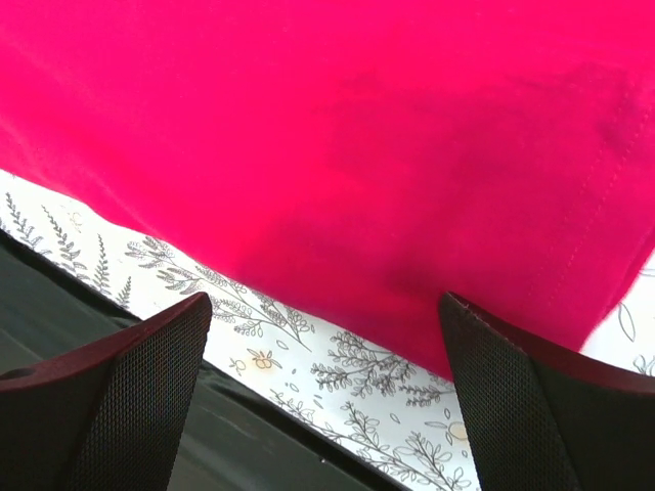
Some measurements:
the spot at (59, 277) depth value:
24 cm.
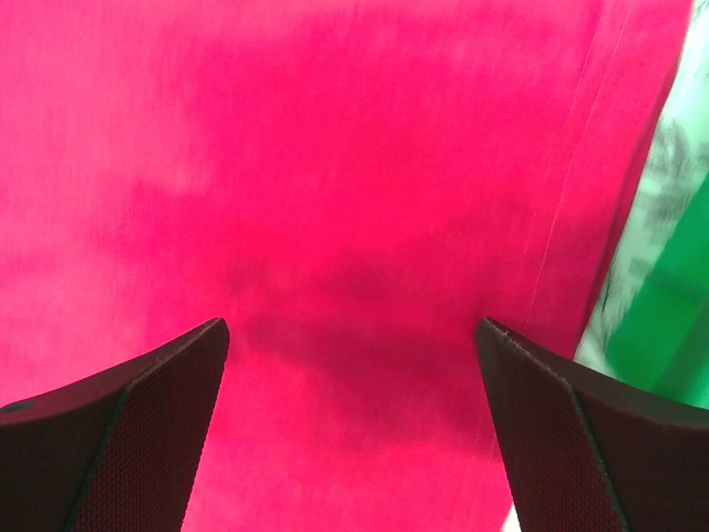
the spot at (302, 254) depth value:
16 cm.
